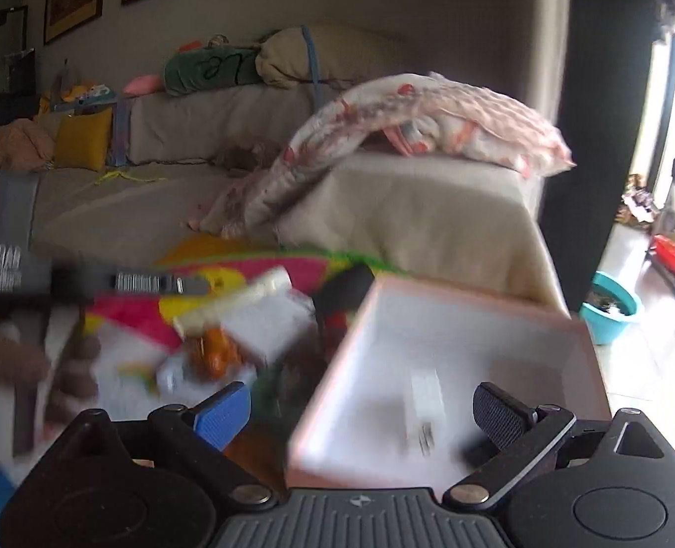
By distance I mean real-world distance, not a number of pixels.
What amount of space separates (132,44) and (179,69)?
636 millimetres

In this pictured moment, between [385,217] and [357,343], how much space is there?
0.220 meters

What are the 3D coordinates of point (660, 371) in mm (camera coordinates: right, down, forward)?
(1272, 363, 1007)

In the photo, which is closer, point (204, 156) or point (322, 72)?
point (322, 72)

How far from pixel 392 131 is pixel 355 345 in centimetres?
29.5

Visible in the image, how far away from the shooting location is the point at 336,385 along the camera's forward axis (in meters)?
0.223

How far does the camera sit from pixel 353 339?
0.833 feet

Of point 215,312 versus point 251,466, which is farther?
point 215,312

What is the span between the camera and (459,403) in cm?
28.1

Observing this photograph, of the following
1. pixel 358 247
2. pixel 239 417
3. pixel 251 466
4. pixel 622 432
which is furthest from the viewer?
pixel 358 247

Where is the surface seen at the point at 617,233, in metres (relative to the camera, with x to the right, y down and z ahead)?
(2.068, -0.342, 2.166)

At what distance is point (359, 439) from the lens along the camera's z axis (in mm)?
251

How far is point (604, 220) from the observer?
0.803 meters

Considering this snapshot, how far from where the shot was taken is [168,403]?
27.1cm

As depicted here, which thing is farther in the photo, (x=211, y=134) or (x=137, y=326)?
(x=211, y=134)

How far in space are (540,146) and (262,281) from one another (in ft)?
1.334

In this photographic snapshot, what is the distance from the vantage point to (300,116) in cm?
104.4

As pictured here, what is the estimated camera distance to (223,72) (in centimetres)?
102.5

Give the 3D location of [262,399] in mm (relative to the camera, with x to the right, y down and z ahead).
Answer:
(-58, 94, 267)

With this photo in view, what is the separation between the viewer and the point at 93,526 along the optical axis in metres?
0.039

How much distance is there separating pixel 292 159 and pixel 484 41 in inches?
32.87

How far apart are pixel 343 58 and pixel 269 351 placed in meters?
0.940

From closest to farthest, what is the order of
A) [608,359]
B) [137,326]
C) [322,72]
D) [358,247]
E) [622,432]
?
[622,432] → [137,326] → [358,247] → [322,72] → [608,359]
